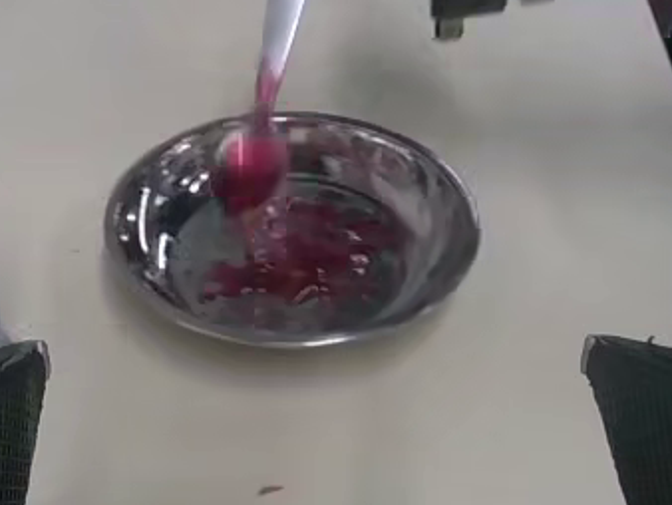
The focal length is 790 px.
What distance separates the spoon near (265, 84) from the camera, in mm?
Estimated at 311mm.
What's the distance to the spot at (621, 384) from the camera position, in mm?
It's about 97mm away.
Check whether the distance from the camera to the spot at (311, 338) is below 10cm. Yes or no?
no
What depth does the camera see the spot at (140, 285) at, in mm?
About 261mm from the camera.
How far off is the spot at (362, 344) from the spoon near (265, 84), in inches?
Just about 4in.
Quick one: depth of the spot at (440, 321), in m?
The camera is 0.29m from the spot at (440, 321).
